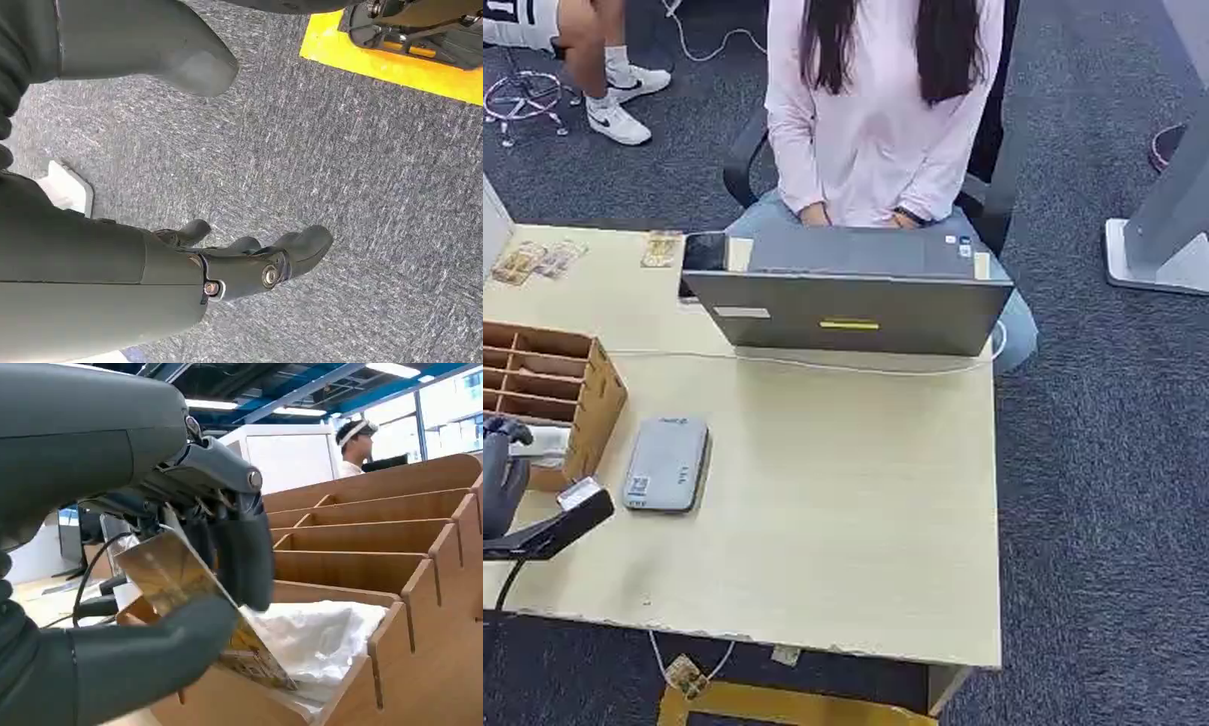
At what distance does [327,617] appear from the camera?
126 mm

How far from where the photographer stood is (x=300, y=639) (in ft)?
0.433

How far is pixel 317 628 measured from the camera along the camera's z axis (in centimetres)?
12.8

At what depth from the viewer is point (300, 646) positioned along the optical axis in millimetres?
131

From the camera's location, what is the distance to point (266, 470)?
0.532 m

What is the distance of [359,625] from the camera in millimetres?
116
